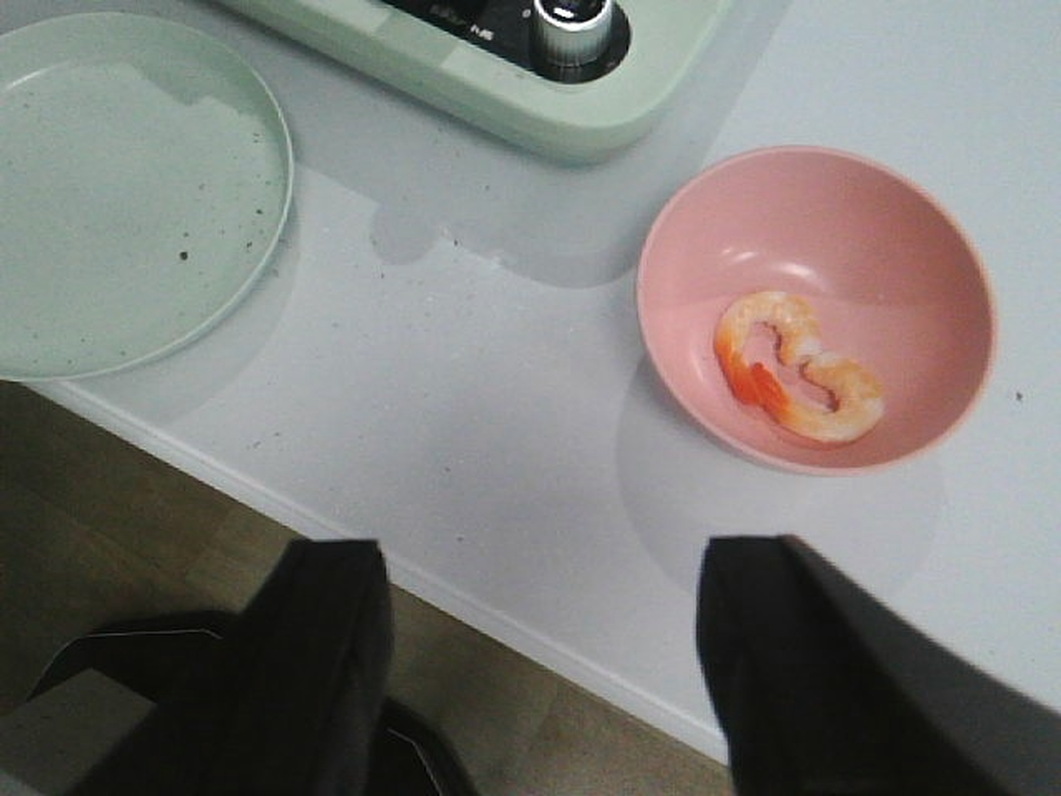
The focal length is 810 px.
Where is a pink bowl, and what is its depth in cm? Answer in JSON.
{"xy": [823, 224], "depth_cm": 34.7}
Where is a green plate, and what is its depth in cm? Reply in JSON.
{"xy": [145, 141], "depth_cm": 38.5}
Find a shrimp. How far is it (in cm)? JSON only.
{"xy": [783, 310], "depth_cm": 35.5}
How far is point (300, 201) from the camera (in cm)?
38.1
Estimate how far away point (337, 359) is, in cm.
35.6
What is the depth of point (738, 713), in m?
0.093
